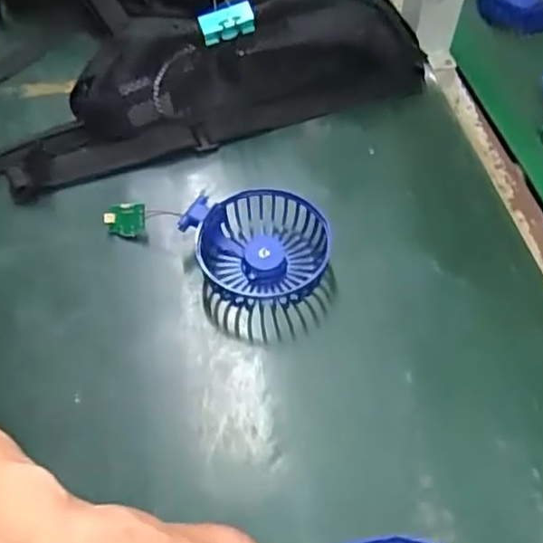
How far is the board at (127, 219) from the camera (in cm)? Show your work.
Opposite edges: (103, 221), (145, 221)
Actual size ≈ 3.1 cm
Size in pixels = 145 - 103 = 42 px
Focal length ≈ 630 px
Depth = focal length * actual size / size in pixels = 630 * 3.1 / 42 = 46.5 cm
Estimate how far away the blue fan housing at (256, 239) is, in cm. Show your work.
Opposite edges: (195, 247), (330, 247)
Actual size ≈ 9.2 cm
Size in pixels = 330 - 195 = 135 px
Depth = focal length * actual size / size in pixels = 630 * 9.2 / 135 = 42.9 cm
